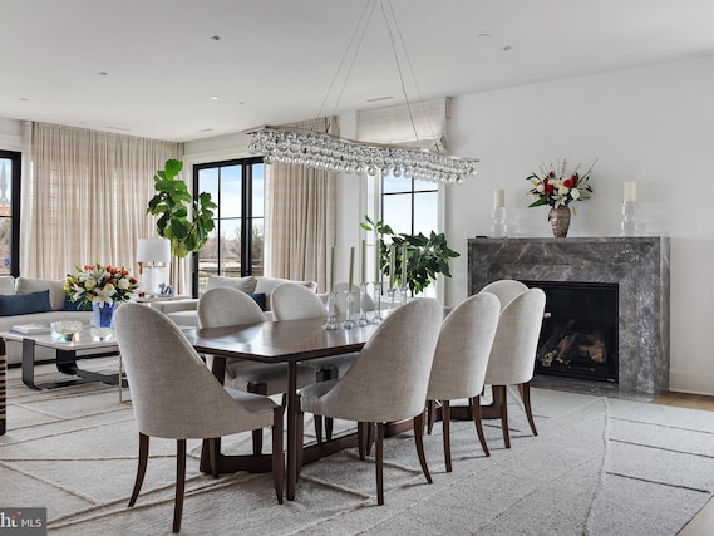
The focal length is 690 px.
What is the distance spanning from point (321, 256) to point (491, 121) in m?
2.50

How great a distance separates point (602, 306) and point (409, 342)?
11.3ft

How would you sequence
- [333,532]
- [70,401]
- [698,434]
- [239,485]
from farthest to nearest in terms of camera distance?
[70,401] > [698,434] > [239,485] > [333,532]

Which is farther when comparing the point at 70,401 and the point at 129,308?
the point at 70,401

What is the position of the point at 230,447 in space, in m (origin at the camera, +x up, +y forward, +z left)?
(-1.02, 3.94, 0.72)

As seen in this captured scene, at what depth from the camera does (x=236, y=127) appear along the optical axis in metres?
8.59

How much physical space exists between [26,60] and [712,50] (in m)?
5.40

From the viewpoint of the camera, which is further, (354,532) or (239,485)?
(239,485)

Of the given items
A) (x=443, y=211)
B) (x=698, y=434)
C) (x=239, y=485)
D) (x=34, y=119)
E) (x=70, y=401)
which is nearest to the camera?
(x=239, y=485)

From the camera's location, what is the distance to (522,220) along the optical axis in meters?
6.42

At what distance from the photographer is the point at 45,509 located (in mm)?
2952

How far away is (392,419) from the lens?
3.08m

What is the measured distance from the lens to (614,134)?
19.3ft

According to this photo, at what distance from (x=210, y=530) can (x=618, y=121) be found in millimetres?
4760

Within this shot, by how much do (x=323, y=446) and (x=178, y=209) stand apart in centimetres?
571

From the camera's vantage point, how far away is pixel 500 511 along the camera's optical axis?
2.98 m

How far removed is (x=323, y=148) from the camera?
3929 mm

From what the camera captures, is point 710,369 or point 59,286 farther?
point 59,286

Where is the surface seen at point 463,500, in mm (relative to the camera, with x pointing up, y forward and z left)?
(-1044, 3110, -480)

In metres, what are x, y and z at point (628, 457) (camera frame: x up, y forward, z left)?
(-1.04, 3.80, -1.49)

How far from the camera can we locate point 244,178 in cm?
914

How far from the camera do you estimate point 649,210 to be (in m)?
5.72

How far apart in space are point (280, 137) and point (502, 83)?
3.31m
